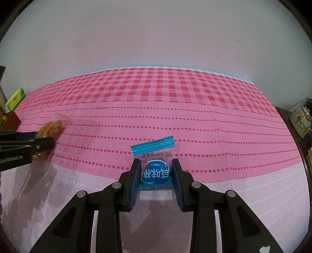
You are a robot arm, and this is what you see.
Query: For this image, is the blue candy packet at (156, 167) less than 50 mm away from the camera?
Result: no
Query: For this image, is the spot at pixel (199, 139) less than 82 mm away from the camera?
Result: no
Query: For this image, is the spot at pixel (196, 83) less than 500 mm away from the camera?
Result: yes
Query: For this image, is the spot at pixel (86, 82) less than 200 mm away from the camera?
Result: no
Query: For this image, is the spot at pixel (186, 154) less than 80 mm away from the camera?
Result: no
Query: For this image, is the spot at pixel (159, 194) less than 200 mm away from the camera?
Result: yes
